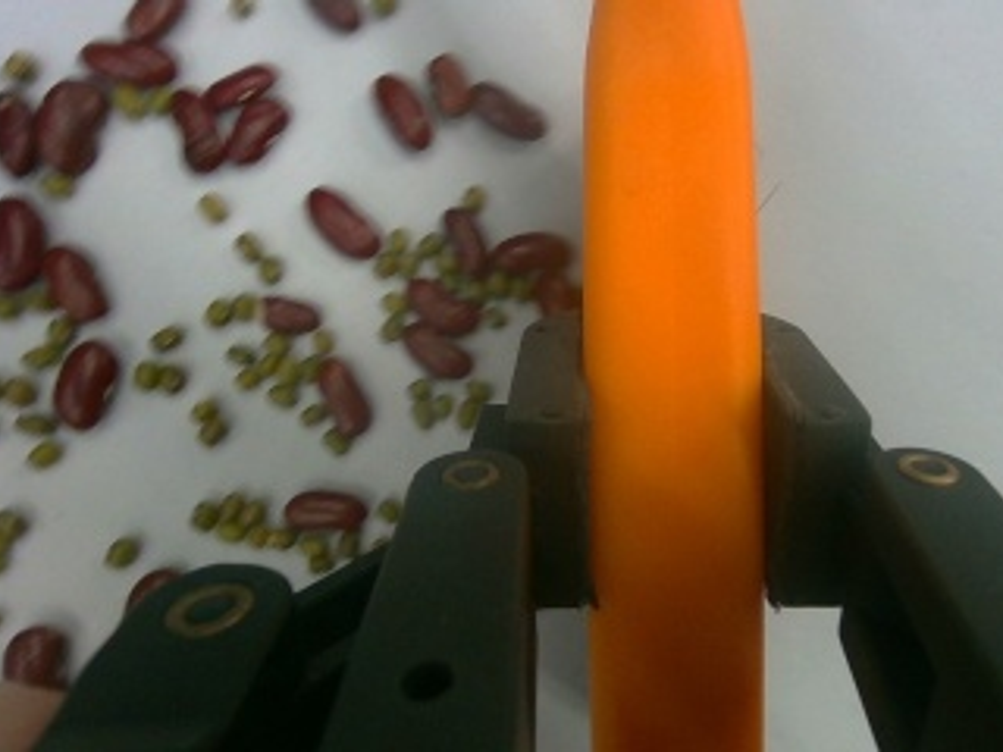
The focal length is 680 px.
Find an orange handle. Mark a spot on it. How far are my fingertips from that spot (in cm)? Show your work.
Where the fingertips would meet: at (660, 415), depth ≈ 11.2 cm
Orange handle: at (669, 177), depth ≈ 7.1 cm
Forward = object depth - fingertip depth = 7.1 - 11.2 = -4.1 cm
Right of the fingertips ≈ -0.2 cm
Down from the fingertips ≈ -2.7 cm
Total distance = √(forward² + right² + down²) = √((-4.1)² + (-0.2)² + (-2.7)²) = 4.9 cm
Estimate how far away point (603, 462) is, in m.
0.07
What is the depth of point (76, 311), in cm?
12.2
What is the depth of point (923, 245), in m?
0.17
